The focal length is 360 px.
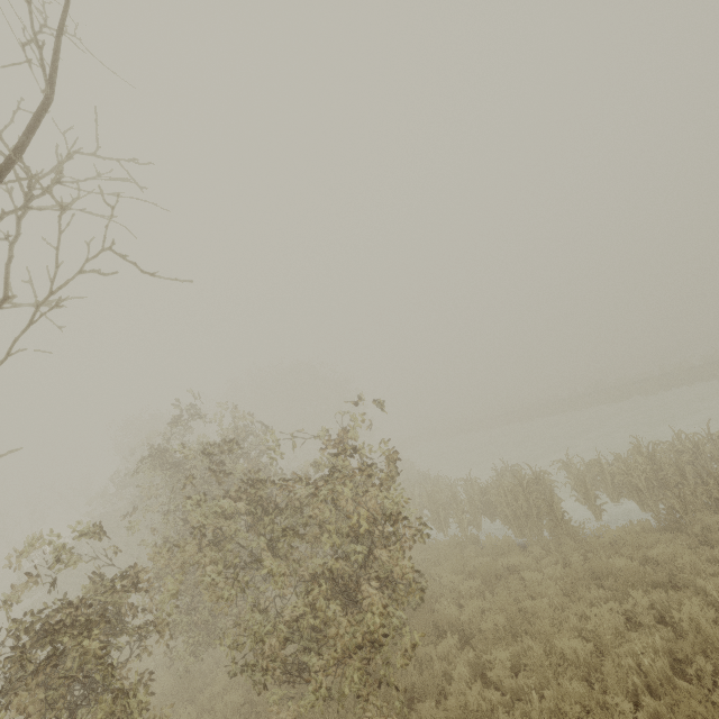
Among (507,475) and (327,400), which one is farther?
(327,400)

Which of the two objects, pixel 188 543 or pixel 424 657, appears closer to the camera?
pixel 188 543

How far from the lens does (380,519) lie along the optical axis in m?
6.59

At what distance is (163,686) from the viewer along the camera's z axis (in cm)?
897

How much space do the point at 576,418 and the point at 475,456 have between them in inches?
434

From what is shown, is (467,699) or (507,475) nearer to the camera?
(467,699)

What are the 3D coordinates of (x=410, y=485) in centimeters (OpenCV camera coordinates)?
(270, 669, 1902)

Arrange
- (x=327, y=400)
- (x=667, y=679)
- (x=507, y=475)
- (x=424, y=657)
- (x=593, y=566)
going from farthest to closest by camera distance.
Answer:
1. (x=327, y=400)
2. (x=507, y=475)
3. (x=593, y=566)
4. (x=424, y=657)
5. (x=667, y=679)

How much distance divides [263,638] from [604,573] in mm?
7134

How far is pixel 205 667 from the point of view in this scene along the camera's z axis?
9.23m

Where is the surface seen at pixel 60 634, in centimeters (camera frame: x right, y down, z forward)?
(-350, 321, 421)

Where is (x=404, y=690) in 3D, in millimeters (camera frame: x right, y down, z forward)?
(704, 5119, 5562)

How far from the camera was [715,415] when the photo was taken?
2023 cm

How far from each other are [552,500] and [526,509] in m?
1.17

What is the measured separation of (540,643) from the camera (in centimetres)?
649

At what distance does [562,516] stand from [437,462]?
25918 mm

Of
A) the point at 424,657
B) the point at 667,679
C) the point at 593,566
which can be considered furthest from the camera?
the point at 593,566

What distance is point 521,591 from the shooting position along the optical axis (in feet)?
26.8

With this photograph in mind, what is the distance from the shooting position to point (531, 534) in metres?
11.4

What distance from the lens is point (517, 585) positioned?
27.0ft

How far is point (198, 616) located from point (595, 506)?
11.3m
